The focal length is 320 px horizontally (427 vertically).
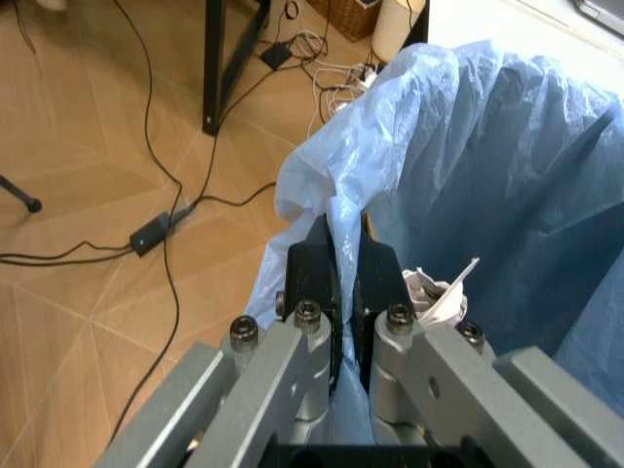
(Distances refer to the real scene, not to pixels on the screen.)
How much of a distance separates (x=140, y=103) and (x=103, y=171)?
281 millimetres

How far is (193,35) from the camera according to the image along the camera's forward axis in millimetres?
1482

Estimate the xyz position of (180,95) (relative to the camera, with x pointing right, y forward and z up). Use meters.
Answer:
(-0.530, 1.290, 0.433)

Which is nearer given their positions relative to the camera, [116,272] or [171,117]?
[116,272]

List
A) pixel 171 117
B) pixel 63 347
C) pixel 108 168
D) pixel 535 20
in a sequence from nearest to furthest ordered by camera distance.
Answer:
pixel 535 20 → pixel 63 347 → pixel 108 168 → pixel 171 117

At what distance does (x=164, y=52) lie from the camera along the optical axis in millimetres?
1374

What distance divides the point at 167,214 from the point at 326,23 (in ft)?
4.551

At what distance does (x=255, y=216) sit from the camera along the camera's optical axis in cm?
113.6

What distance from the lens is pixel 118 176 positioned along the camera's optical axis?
104.5 cm

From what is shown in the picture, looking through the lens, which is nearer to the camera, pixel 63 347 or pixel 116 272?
pixel 63 347

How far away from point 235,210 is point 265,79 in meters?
0.612

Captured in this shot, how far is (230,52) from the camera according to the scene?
1510 mm

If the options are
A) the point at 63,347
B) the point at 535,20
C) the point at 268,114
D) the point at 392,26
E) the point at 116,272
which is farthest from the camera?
the point at 392,26

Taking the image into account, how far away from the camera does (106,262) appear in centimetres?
91.1

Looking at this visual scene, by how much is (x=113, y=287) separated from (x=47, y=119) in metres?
0.553

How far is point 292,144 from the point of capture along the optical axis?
4.368 ft

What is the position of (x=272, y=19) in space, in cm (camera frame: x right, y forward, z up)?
(-20.9, 174.0, 89.9)

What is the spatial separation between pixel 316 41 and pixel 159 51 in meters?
0.827

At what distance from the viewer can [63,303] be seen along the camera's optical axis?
2.727 ft

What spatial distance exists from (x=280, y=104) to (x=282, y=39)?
15.93 inches

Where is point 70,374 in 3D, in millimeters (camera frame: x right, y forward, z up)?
(-587, 769, -255)

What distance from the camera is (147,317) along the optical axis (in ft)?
2.888

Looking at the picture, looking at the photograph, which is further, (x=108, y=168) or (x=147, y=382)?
(x=108, y=168)
